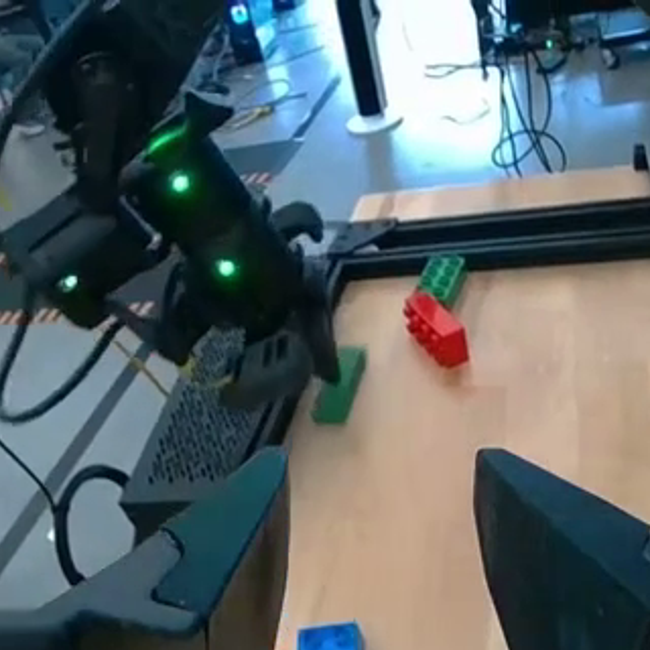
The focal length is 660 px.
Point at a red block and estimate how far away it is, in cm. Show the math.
Pixel: (435, 328)
Opposite edges: (409, 299), (466, 361)
Size in the image = sqrt((466 - 409)^2 + (361 - 299)^2) = 84 px
Actual size ≈ 6.8 cm
Depth = focal length * actual size / size in the image = 660 * 6.8 / 84 = 53.4 cm
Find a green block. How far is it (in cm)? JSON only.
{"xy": [332, 407], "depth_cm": 49.7}
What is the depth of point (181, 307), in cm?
42.0
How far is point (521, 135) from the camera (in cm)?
280.1
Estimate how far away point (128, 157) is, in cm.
35.6
